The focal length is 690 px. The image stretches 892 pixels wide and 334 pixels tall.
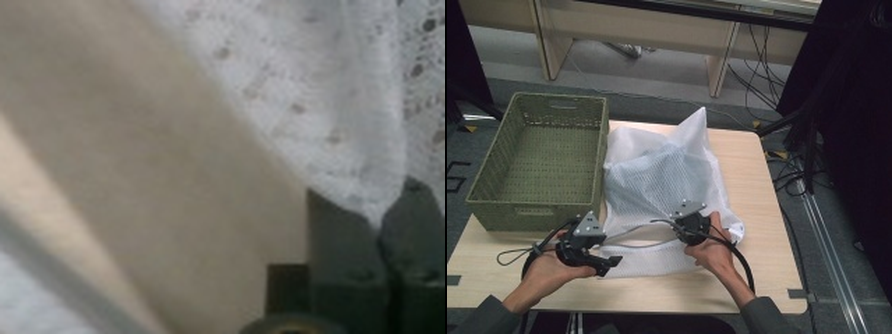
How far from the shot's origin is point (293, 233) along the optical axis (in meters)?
0.138

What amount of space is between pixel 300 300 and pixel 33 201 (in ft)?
0.241

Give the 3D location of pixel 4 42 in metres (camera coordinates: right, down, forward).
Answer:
(-0.047, -0.027, 0.157)

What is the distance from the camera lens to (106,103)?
0.503 ft

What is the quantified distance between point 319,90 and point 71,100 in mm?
66

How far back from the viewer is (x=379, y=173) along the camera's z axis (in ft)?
0.331

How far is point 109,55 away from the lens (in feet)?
0.519

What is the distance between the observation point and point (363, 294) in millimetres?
77

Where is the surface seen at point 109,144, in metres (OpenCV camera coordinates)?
(-0.023, -0.005, 0.149)

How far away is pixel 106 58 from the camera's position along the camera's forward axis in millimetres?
158

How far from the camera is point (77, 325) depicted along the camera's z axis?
0.434 feet

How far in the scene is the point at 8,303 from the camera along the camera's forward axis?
13.3 cm

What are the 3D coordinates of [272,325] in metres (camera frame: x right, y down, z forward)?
(0.005, 0.017, 0.073)

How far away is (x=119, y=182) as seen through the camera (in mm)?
146
